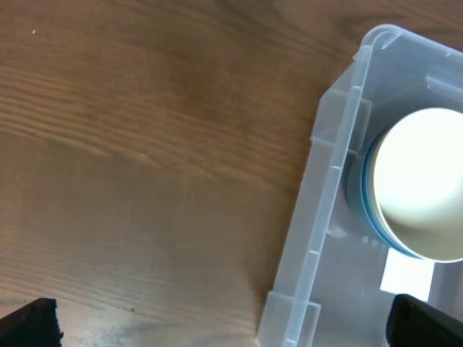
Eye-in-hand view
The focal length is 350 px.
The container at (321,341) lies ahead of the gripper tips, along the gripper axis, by 24.7 cm.
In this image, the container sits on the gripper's right.
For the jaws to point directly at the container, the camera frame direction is down.
